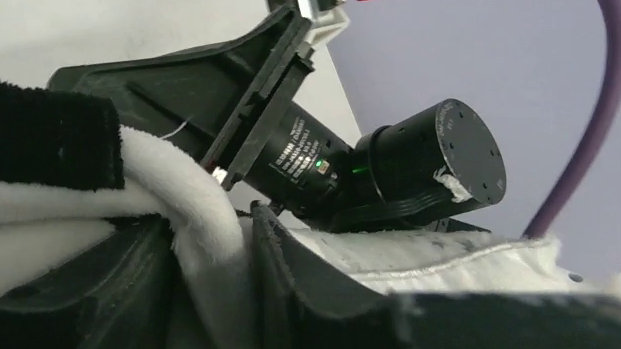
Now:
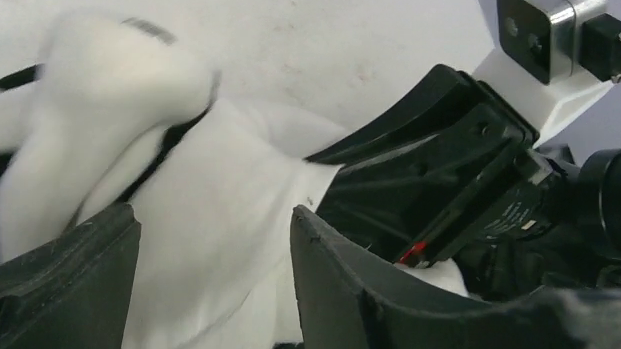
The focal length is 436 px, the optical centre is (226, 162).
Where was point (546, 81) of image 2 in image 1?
moved
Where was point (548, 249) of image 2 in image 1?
moved
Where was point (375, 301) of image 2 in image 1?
on the gripper
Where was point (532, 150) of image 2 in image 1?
moved
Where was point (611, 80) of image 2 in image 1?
moved
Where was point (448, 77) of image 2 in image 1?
moved
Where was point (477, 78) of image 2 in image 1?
moved
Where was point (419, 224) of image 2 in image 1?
moved
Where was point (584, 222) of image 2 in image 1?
moved
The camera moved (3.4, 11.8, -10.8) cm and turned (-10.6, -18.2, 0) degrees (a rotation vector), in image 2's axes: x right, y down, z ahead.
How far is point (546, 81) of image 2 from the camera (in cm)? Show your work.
In image 1: it moved, so can't triangulate
Depth ~ 18.8 cm
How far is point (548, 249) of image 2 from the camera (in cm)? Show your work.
In image 1: it moved, so can't triangulate
Depth ~ 25.0 cm
